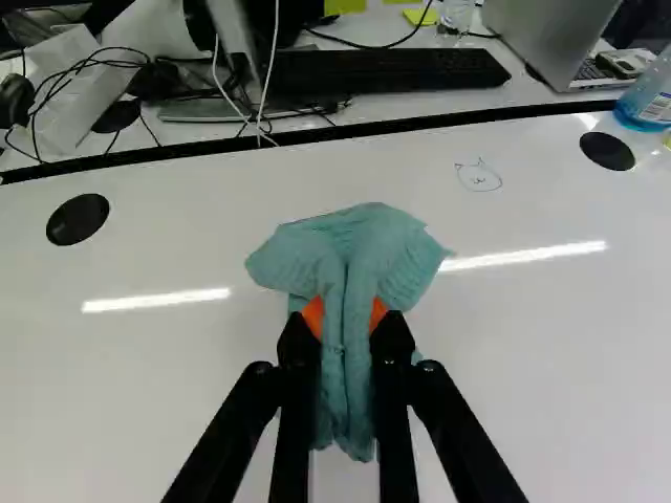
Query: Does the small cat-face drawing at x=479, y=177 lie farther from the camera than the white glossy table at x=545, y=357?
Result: Yes.
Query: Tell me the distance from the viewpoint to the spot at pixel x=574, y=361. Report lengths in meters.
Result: 0.267 m.
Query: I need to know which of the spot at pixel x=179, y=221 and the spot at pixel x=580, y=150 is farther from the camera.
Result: The spot at pixel x=580, y=150.
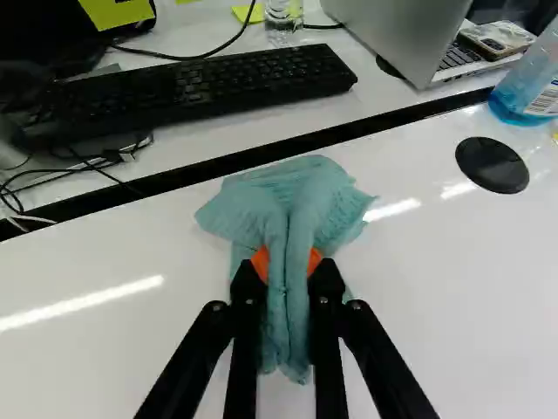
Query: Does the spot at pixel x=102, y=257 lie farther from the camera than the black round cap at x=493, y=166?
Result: No.
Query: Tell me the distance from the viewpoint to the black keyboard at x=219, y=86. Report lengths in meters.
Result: 0.272 m.
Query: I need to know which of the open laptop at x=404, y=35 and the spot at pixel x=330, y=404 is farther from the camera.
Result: The open laptop at x=404, y=35.
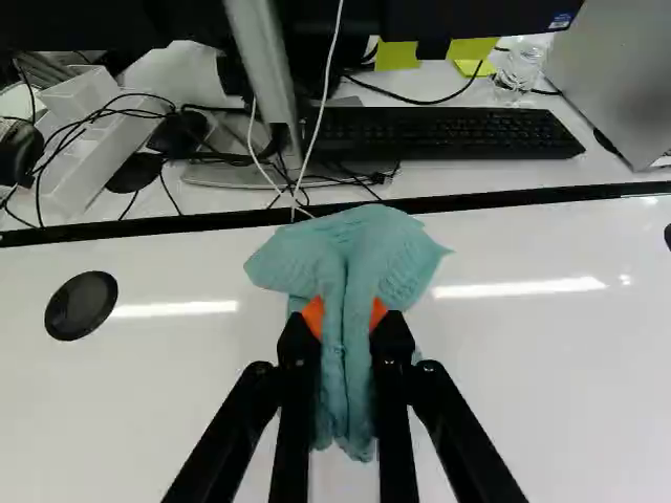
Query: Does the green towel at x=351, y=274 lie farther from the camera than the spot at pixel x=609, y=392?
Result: No.
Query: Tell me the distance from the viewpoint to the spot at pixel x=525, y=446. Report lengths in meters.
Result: 0.234 m.
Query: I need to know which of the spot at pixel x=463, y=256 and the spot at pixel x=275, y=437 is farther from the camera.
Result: The spot at pixel x=463, y=256.
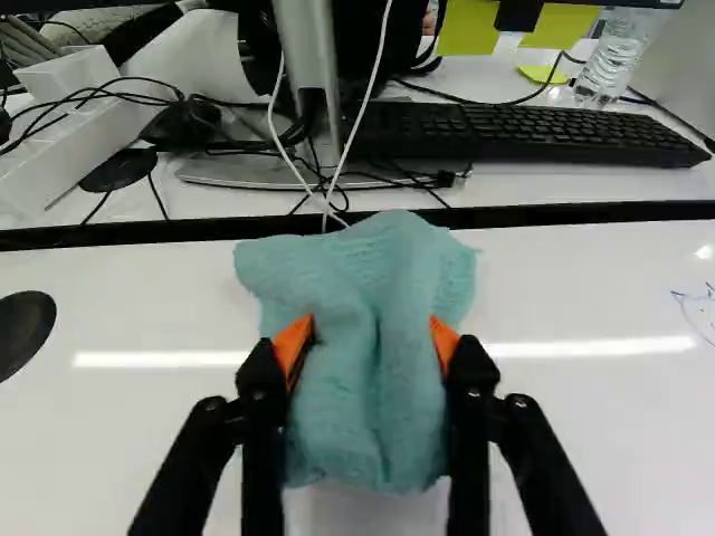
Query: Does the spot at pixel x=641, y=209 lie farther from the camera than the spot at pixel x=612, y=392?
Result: Yes.
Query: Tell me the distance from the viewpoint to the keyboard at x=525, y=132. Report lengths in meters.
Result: 0.309 m.
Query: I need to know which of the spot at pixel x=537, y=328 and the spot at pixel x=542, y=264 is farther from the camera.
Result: The spot at pixel x=542, y=264.
